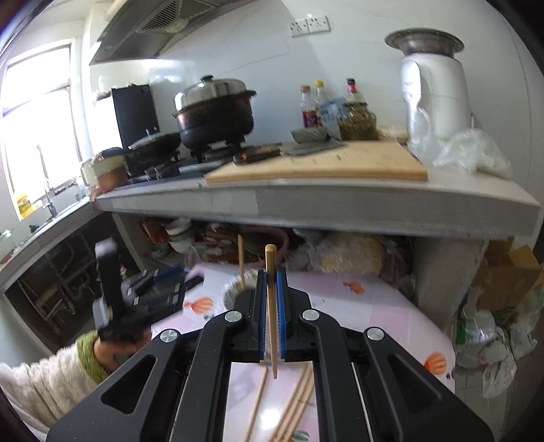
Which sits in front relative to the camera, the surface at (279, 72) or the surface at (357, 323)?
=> surface at (357, 323)
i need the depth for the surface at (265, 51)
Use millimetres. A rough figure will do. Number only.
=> 688
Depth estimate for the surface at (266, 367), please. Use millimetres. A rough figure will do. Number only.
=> 347
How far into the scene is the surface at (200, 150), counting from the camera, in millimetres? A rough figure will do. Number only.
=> 641
